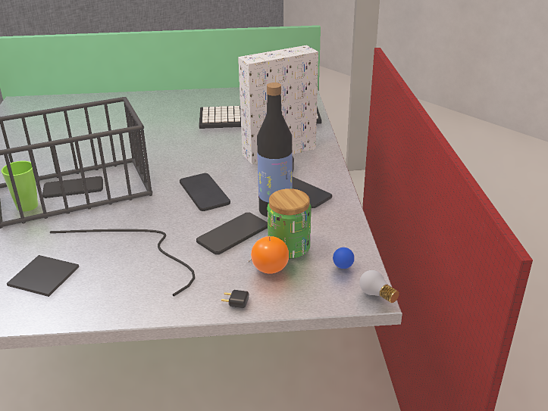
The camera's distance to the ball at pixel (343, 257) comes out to 122 cm.
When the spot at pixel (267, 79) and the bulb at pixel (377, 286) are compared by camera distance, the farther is the spot at pixel (267, 79).
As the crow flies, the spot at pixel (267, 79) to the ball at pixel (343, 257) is 53 cm.
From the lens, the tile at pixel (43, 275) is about 123 cm away.
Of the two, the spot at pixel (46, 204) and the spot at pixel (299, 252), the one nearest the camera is the spot at pixel (299, 252).
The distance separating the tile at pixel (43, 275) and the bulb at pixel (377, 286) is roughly 65 cm.
